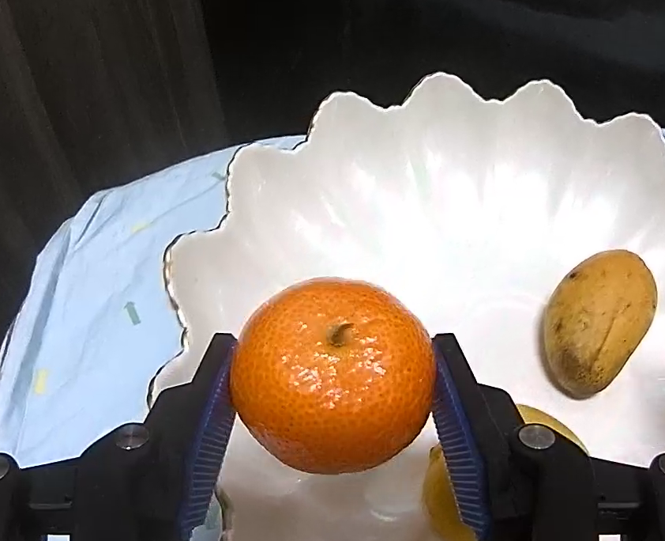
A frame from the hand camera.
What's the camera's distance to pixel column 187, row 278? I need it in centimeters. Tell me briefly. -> Around 18.1 centimetres.
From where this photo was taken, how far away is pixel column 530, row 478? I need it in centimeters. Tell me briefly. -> Somewhere near 7.1 centimetres.
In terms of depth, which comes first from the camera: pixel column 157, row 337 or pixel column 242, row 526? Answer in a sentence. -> That would be pixel column 242, row 526.
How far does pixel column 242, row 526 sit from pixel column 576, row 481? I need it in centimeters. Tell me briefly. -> ~9.9 centimetres
